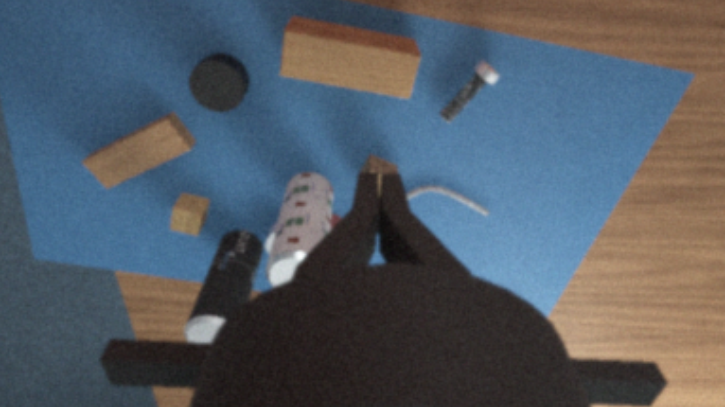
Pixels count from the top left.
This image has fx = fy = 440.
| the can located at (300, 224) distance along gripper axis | 17.7 centimeters |
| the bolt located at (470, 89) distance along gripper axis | 25.8 centimeters |
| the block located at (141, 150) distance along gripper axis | 25.0 centimeters |
